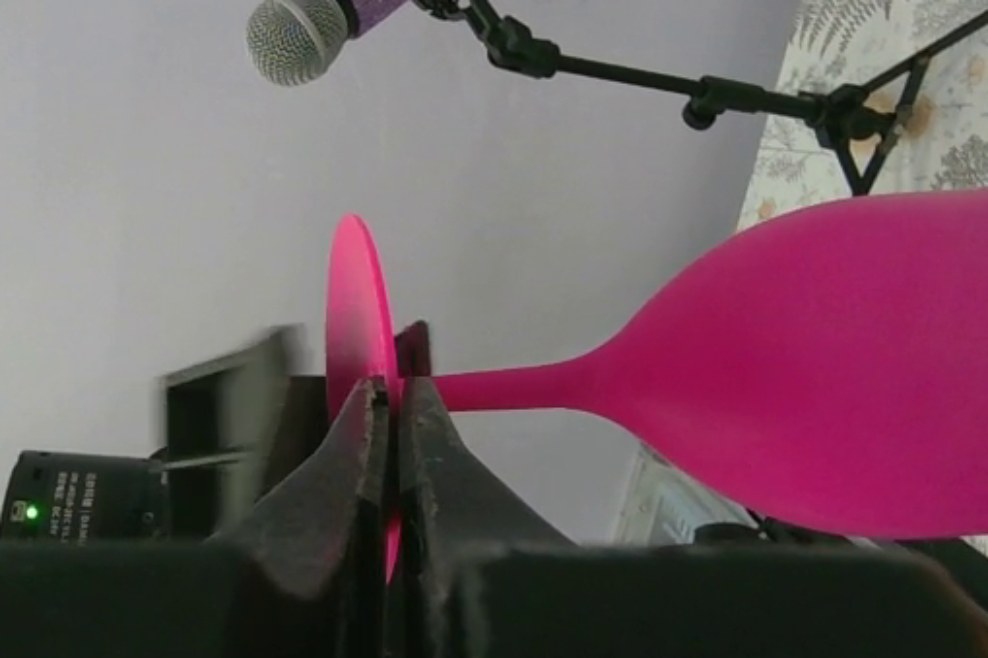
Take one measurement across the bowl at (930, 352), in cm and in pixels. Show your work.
Actual size ≈ 6.9 cm
Edge pixels: (812, 206), (831, 532)
Size in pixels = sqrt((831 - 812)^2 + (532 - 206)^2) = 327 px
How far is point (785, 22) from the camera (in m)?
0.74
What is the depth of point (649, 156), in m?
0.75
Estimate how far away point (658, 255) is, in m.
0.78
